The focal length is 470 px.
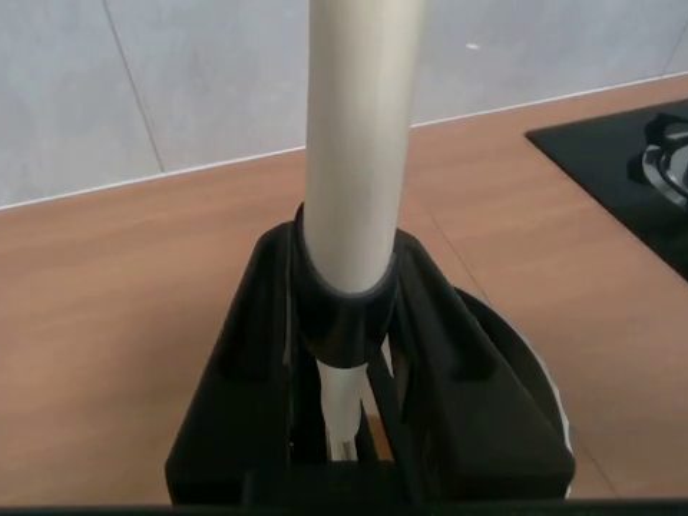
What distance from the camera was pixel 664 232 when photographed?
40.6 centimetres

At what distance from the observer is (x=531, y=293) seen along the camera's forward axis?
37.8cm

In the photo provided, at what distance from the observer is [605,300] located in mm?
369

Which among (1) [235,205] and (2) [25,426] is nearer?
(2) [25,426]

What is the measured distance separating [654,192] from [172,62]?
1.589 feet

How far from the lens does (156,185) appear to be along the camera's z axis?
53.5 cm

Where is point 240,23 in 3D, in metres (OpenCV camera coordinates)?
(-0.104, -0.235, 0.456)

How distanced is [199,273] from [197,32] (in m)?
0.241

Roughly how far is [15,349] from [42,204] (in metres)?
0.210

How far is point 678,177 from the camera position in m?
0.437

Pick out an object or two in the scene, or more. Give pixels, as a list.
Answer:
- cream-handled utensil [359,129]

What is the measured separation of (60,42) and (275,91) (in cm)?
21.9

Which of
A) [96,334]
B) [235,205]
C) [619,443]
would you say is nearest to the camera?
[619,443]

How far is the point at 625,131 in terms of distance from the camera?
1.715ft

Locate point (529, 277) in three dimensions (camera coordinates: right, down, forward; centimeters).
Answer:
(15.1, 1.6, 39.0)

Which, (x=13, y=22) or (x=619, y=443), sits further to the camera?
(x=13, y=22)

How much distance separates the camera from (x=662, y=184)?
1.449ft

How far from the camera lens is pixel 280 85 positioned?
1.686 ft
